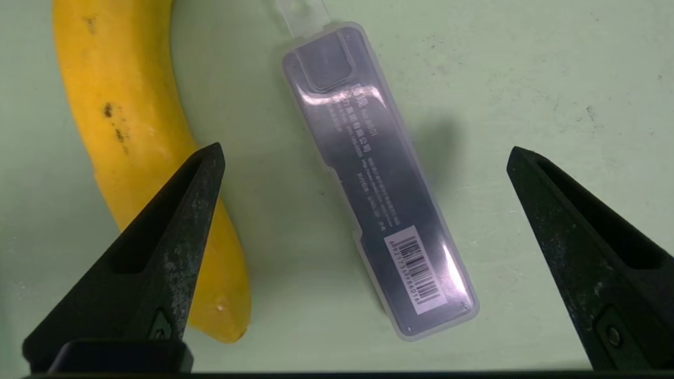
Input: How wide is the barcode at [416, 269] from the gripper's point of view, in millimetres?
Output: 12 millimetres
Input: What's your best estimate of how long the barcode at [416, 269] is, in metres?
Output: Around 0.033 metres long.
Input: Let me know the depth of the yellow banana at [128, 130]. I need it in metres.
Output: Its depth is about 0.128 metres.
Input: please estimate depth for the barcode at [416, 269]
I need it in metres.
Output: About 0.150 metres from the camera.
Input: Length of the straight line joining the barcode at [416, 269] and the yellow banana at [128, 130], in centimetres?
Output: Close to 11.6 centimetres.
